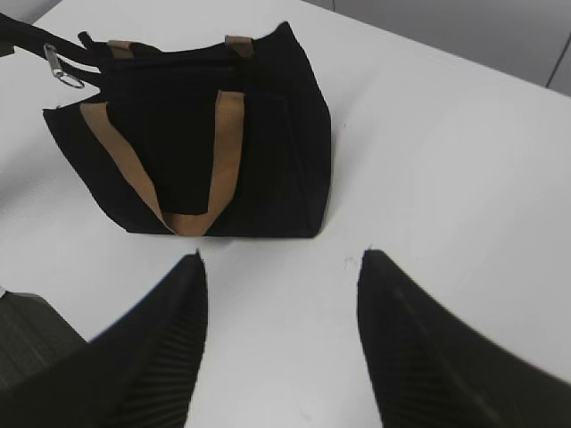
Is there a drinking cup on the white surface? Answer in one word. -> No
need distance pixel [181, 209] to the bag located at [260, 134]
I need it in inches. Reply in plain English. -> The distance is about 5.5 in.
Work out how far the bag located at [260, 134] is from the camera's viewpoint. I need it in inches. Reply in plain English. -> It's about 15.7 in away.
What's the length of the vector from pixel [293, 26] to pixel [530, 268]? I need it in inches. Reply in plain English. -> Best guess: 18.8 in.
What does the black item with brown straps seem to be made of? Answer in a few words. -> Fabric, probably canvas
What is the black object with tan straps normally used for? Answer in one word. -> Carrying
